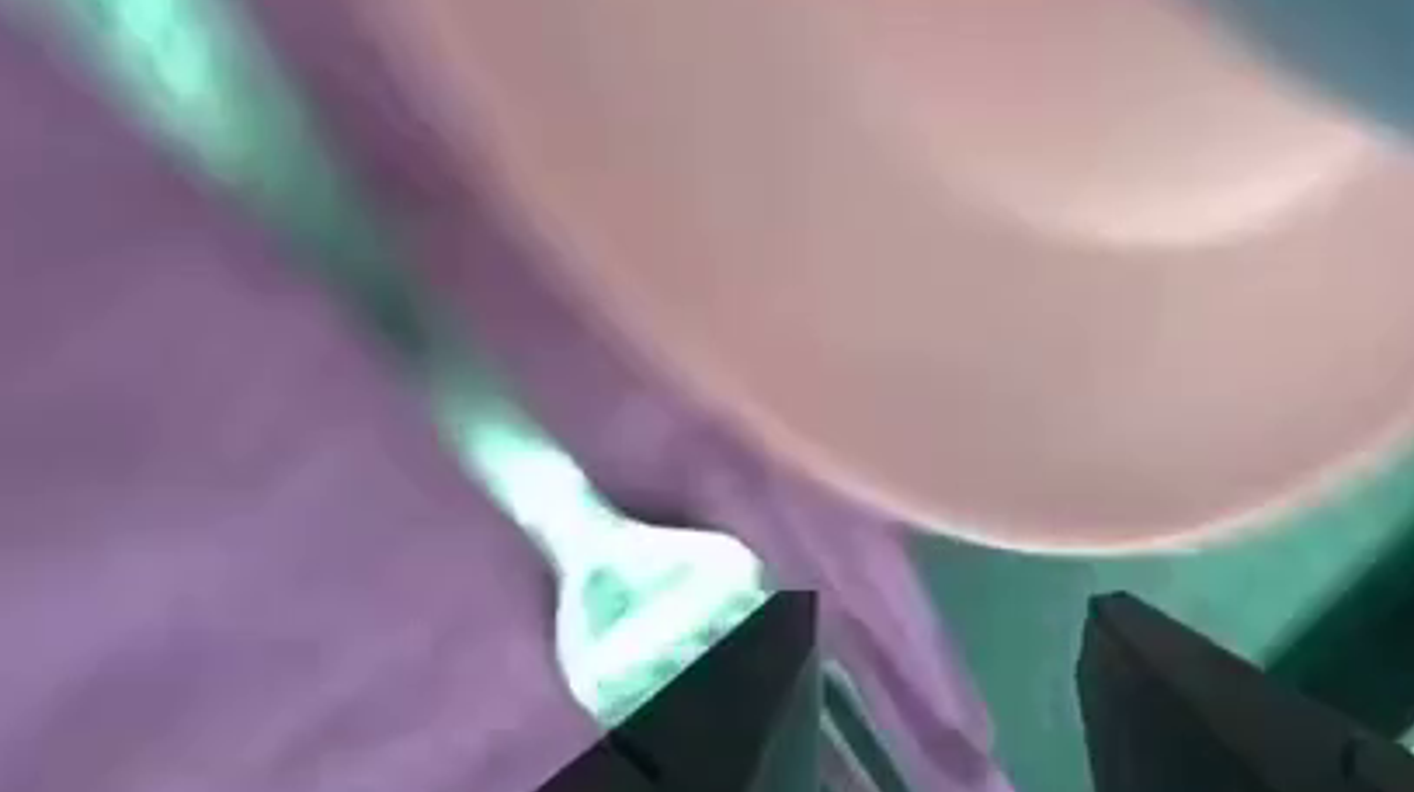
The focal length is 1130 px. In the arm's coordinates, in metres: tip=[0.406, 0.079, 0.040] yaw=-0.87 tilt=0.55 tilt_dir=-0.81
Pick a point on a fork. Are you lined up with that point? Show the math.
Fork: pixel (651, 602)
Where the gripper would land: (772, 516)
Gap right in the image ~ -0.017 m
Gap up in the image ~ -0.008 m
Image right, in the arm's axes = (cos(yaw), sin(yaw)) = (cos(-0.87), sin(-0.87)) = (0.645, -0.764)
Image up, in the arm's axes = (-sin(yaw), cos(yaw)) = (0.764, 0.645)
Move = gap right * image right + gap up * image up = -0.017 * (0.645, -0.764) + (-0.008) * (0.764, 0.645) = (-0.017, 0.008) m
Goal = tip + move = (0.406, 0.079) + (-0.017, 0.008) = (0.389, 0.087) m
Length of the move = sqrt((-0.017)**2 + 0.008**2) = 0.019 m
Lined up (within 0.02 m)? 0.019 < 0.02, so yes
